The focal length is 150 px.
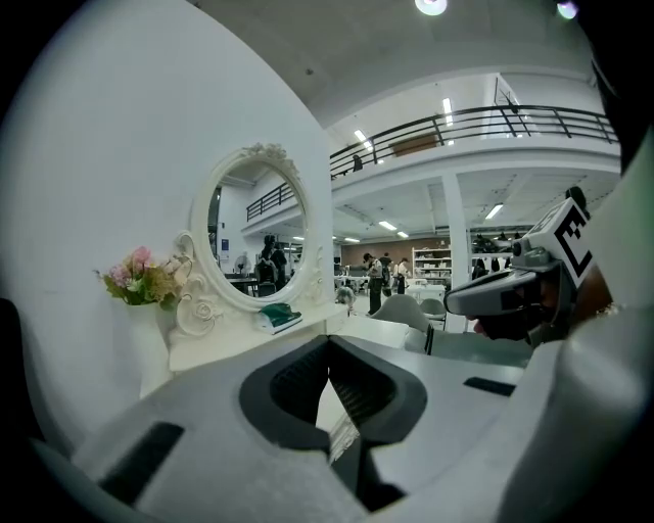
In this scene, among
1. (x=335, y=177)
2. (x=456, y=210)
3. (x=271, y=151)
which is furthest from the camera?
(x=335, y=177)

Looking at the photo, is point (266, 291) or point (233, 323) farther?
point (266, 291)

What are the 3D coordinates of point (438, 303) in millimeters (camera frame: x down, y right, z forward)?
(724, 1869, 2199)

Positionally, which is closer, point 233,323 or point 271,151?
point 233,323

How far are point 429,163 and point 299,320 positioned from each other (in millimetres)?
2863

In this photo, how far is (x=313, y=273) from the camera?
77.3 cm

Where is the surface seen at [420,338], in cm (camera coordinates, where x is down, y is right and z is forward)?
(60.7, 72.6, 101.6)

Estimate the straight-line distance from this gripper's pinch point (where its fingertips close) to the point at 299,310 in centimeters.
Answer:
63.2

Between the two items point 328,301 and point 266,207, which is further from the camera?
point 328,301

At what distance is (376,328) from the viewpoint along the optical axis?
28.06 inches

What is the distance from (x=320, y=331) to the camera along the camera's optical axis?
67.5 cm

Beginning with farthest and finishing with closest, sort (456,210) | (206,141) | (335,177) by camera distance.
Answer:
(335,177)
(456,210)
(206,141)

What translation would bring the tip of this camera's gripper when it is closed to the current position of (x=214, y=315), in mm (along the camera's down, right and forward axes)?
(122, -370, 308)

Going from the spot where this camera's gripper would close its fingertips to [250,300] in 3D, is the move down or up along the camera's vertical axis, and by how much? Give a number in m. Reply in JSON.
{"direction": "down", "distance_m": 0.091}

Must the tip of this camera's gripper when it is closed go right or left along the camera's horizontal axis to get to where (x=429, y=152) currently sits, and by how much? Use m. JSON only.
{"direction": "right", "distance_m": 1.625}

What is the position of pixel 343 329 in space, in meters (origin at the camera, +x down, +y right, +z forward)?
(0.340, 0.084, 0.721)

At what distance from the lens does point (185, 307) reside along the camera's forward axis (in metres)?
0.351

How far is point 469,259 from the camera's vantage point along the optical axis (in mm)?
1797

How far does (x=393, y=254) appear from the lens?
5087mm

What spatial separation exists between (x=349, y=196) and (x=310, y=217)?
8.821 ft

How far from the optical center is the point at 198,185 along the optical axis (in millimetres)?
381

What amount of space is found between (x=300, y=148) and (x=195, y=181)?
60.1 centimetres

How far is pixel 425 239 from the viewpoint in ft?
15.997

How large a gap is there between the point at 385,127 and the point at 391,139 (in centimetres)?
48.3

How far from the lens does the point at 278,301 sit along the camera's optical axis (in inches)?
23.60

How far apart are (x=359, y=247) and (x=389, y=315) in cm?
397.5

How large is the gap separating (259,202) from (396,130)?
332.0 cm
